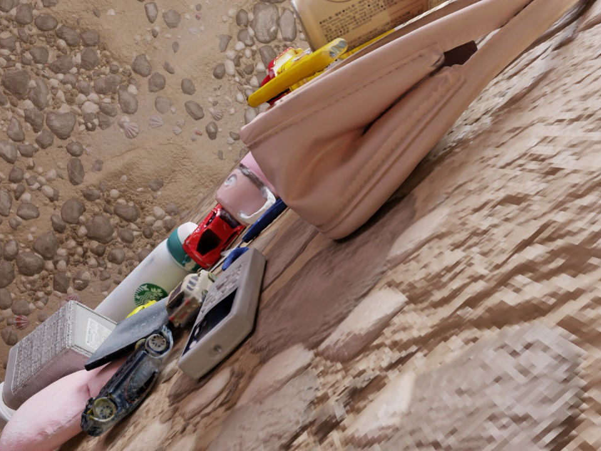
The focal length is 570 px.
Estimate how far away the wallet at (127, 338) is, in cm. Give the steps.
Edges: (84, 366), (165, 307)
Real span across the view ≈ 10.3 cm
Apparent span = sqrt((165 - 84)^2 + (366 - 307)^2) = 100 px
Depth = focal length * real span / apparent span = 570 * 10.3 / 100 = 58.7 cm
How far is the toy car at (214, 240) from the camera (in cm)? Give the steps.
Edges: (231, 216), (192, 259)
Real span across the view ≈ 7.5 cm
Apparent span = sqrt((231 - 192)^2 + (259 - 216)^2) = 58 px
Depth = focal length * real span / apparent span = 570 * 7.5 / 58 = 73.7 cm
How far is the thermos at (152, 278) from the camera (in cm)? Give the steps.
Edges: (102, 315), (197, 225)
Real span across the view ≈ 18.4 cm
Apparent span = sqrt((197 - 102)^2 + (315 - 225)^2) = 131 px
Depth = focal length * real span / apparent span = 570 * 18.4 / 131 = 80.1 cm
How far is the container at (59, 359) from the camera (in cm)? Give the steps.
Edges: (4, 404), (109, 318)
Real span across the view ≈ 15.8 cm
Apparent span = sqrt((109 - 4)^2 + (404 - 318)^2) = 136 px
Depth = focal length * real span / apparent span = 570 * 15.8 / 136 = 66.2 cm
